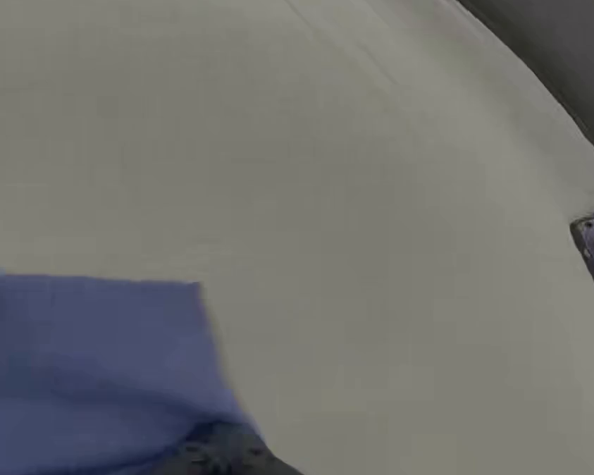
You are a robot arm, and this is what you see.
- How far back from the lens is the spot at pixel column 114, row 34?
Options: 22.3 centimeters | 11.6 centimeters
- 22.3 centimeters
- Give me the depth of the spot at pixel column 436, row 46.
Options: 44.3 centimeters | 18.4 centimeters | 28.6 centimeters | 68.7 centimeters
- 44.3 centimeters
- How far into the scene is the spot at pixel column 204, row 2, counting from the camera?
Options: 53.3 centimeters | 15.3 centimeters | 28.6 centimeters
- 28.6 centimeters
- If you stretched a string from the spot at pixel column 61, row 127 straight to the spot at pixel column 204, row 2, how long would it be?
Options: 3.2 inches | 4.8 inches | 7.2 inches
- 7.2 inches
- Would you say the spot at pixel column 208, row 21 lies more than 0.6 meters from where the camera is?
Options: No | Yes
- No
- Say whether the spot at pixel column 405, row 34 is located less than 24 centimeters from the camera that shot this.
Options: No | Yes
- No
